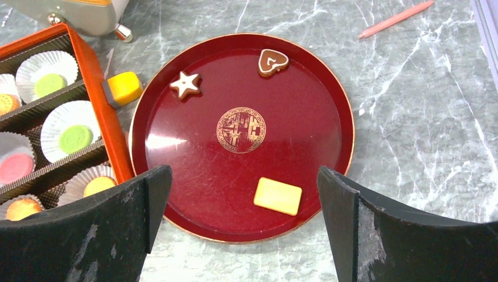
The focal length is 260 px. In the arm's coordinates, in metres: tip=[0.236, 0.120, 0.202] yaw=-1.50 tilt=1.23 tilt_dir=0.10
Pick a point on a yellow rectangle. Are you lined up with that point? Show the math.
Yellow rectangle: pixel (277, 197)
Where the gripper would land if lowered straight down: (263, 205)
Offset right in the picture ≈ 0.018 m
Offset up in the picture ≈ 0.010 m
Picture right, in the arm's axes = (cos(yaw), sin(yaw)) = (cos(-1.50), sin(-1.50)) = (0.071, -0.997)
Picture up, in the arm's axes = (-sin(yaw), cos(yaw)) = (0.997, 0.071)
Move = offset right × picture right + offset up × picture up = 0.018 × (0.071, -0.997) + 0.010 × (0.997, 0.071) = (0.011, -0.017) m
Target = tip + move = (0.236, 0.120) + (0.011, -0.017) = (0.247, 0.103) m
Distance to move = √(0.011² + (-0.017)²) = 0.02025 m
Lined up (within 0.02 m)? 0.02025 ≥ 0.02, so no
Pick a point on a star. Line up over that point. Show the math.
Star: pixel (184, 85)
Where the gripper would land if lowered straight down: (263, 205)
Offset right in the picture ≈ -0.117 m
Offset up in the picture ≈ 0.175 m
Picture right, in the arm's axes = (cos(yaw), sin(yaw)) = (cos(-1.50), sin(-1.50)) = (0.071, -0.997)
Picture up, in the arm's axes = (-sin(yaw), cos(yaw)) = (0.997, 0.071)
Move = offset right × picture right + offset up × picture up = -0.117 × (0.071, -0.997) + 0.175 × (0.997, 0.071) = (0.166, 0.129) m
Target = tip + move = (0.236, 0.120) + (0.166, 0.129) = (0.402, 0.249) m
Distance to move = √(0.166² + 0.129²) = 0.210 m
Lined up before the move (within 0.02 m)? 0.210 ≥ 0.02, so no
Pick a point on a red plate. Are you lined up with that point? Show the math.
Red plate: pixel (289, 107)
Where the gripper would land if lowered straight down: (263, 205)
Offset right in the picture ≈ 0.040 m
Offset up in the picture ≈ 0.139 m
Picture right, in the arm's axes = (cos(yaw), sin(yaw)) = (cos(-1.50), sin(-1.50)) = (0.071, -0.997)
Picture up, in the arm's axes = (-sin(yaw), cos(yaw)) = (0.997, 0.071)
Move = offset right × picture right + offset up × picture up = 0.040 × (0.071, -0.997) + 0.139 × (0.997, 0.071) = (0.141, -0.030) m
Target = tip + move = (0.236, 0.120) + (0.141, -0.030) = (0.377, 0.090) m
Distance to move = √(0.141² + (-0.030)²) = 0.144 m
Lined up (within 0.02 m)? 0.144 ≥ 0.02, so no
